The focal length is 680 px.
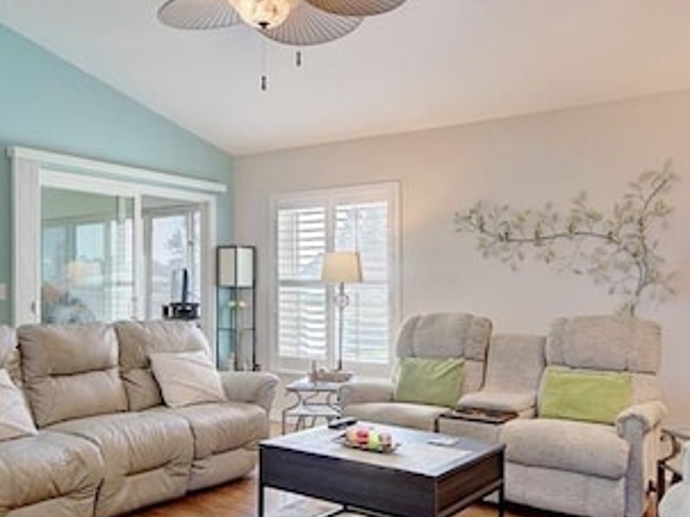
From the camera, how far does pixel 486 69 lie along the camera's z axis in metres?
4.38

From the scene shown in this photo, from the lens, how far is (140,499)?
3594mm

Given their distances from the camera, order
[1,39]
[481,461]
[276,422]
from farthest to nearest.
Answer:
[276,422] > [1,39] > [481,461]

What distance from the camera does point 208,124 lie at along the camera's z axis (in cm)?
594

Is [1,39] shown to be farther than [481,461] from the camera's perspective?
Yes

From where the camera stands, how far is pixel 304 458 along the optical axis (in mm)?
3034

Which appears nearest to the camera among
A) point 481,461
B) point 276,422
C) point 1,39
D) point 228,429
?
point 481,461

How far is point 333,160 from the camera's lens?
5.87 meters

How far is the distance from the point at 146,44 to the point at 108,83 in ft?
2.93

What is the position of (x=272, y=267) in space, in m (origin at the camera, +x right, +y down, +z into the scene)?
(-0.66, 0.09, 6.24)

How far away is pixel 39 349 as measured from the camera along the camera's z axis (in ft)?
12.6

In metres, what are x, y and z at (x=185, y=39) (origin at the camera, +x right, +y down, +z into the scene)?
(-1.06, -1.45, 4.61)

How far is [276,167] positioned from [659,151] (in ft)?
10.7

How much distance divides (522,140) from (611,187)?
0.74 metres

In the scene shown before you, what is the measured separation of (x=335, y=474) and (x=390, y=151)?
3.20m

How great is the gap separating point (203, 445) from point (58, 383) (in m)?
0.89

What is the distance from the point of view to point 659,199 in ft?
14.1

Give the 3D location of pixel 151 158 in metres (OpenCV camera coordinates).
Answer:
(-1.64, -0.84, 5.83)

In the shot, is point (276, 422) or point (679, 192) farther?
point (276, 422)

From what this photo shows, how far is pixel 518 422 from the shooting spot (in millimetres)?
3725

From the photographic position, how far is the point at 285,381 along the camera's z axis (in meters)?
6.12

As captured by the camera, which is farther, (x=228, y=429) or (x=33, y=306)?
(x=33, y=306)

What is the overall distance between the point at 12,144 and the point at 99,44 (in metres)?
0.94
